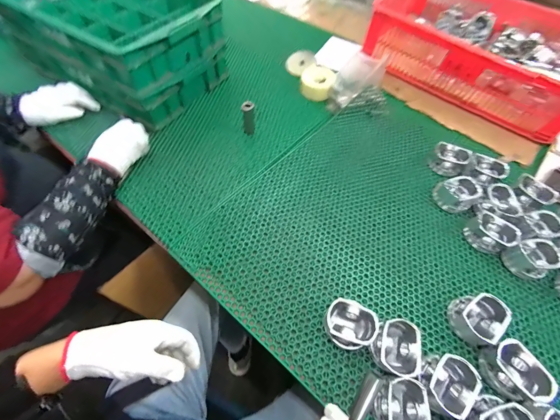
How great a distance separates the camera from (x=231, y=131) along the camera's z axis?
2.202 feet

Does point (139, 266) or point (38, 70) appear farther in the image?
point (38, 70)

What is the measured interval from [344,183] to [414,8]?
825 mm

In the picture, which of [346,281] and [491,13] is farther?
[491,13]

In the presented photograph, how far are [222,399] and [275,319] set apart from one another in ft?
2.263

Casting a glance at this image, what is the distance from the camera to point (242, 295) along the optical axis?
1.480 ft

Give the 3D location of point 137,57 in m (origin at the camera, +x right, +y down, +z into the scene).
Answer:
(-0.288, -0.307, 0.517)

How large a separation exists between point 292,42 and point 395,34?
361mm

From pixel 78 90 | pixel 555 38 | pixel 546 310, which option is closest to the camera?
pixel 546 310

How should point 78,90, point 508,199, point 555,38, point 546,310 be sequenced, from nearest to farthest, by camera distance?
point 546,310 → point 508,199 → point 78,90 → point 555,38

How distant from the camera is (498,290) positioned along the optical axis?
0.475m

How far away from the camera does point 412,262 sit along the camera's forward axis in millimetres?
496

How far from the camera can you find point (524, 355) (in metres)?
0.391

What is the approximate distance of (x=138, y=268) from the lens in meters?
0.584

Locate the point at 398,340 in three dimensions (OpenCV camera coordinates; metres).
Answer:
(0.192, 0.210, 0.413)

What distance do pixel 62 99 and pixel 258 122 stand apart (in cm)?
48.4

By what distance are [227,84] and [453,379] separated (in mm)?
838

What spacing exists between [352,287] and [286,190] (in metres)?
0.241

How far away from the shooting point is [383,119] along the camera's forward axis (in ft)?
2.327

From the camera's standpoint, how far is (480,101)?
2.322 feet

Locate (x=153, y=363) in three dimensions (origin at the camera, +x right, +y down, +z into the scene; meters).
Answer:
(-0.158, 0.191, 0.318)

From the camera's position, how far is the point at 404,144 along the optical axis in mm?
663
